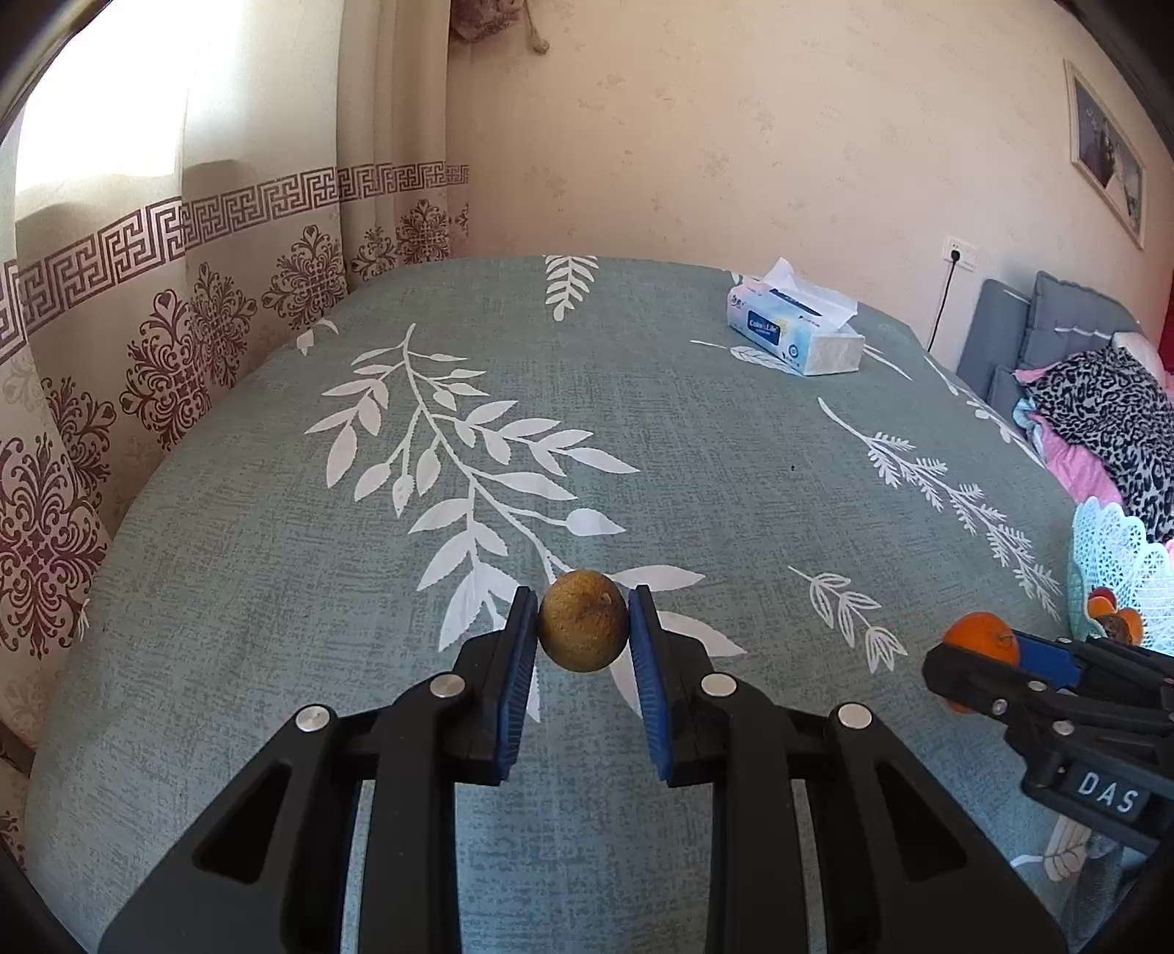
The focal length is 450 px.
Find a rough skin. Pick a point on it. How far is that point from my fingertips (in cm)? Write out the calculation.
Where the fingertips would meet: at (581, 603), depth ≈ 13.1 cm
Rough skin: at (584, 631), depth ≈ 11.3 cm
Ahead = object depth − fingertip depth = 11.3 − 13.1 = -1.8 cm
Right of the fingertips ≈ 0.1 cm
Down from the fingertips ≈ 0.3 cm
Total distance = √(ahead² + right² + down²) = √((-1.8)² + 0.1² + 0.3²) = 1.8 cm
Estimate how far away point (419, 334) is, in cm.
37.9
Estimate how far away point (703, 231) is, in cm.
102.3
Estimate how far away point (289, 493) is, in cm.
21.2
